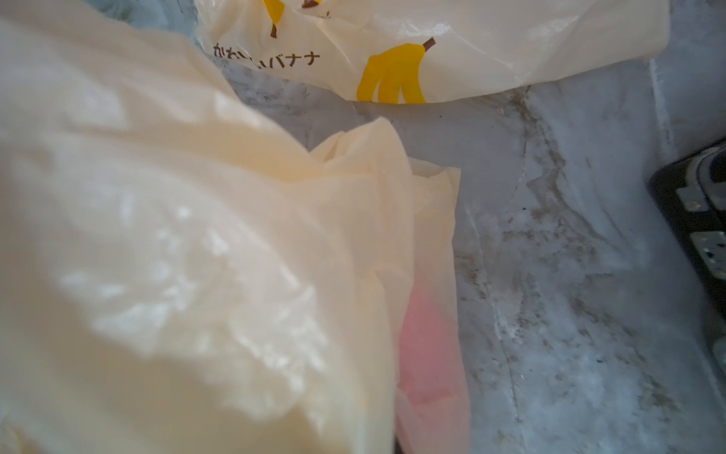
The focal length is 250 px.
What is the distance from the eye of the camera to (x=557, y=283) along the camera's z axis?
0.171 metres

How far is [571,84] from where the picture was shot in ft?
0.587

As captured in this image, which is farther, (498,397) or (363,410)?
(498,397)

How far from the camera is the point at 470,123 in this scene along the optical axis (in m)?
0.182

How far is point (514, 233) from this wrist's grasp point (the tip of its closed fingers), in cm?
14.1

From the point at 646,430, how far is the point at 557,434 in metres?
0.054

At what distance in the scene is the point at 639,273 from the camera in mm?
167

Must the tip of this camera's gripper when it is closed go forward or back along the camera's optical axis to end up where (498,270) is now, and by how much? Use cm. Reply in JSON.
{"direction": "forward", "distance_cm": 7.9}

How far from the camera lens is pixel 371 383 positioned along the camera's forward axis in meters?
0.080

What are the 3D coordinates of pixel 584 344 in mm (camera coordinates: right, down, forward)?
(149, 73, 167)

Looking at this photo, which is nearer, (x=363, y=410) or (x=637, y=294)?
(x=363, y=410)

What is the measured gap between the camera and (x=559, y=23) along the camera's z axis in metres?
0.122

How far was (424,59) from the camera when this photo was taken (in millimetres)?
149

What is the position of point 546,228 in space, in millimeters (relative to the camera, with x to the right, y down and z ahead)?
(129, 2, 174)

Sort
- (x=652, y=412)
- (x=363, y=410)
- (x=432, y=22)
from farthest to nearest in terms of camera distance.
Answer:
(x=652, y=412) > (x=432, y=22) > (x=363, y=410)

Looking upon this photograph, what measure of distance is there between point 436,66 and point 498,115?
6.3 cm

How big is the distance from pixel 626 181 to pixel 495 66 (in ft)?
0.396

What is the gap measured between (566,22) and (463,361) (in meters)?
0.185

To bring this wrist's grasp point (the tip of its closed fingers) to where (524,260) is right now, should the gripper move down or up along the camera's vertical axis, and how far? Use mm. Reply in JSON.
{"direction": "up", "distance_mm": 28}

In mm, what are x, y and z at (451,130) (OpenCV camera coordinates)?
(67, -64, 183)

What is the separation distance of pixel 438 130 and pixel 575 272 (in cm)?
12.9

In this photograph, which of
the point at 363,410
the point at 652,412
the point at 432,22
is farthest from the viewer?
the point at 652,412

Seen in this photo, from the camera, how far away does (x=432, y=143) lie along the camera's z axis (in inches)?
7.22

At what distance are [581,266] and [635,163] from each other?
0.075 m

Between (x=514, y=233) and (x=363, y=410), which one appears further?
(x=514, y=233)

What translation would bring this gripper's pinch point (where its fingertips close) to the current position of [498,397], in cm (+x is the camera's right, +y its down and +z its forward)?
(9.3, 5.6, 7.3)

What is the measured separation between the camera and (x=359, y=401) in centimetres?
7.9
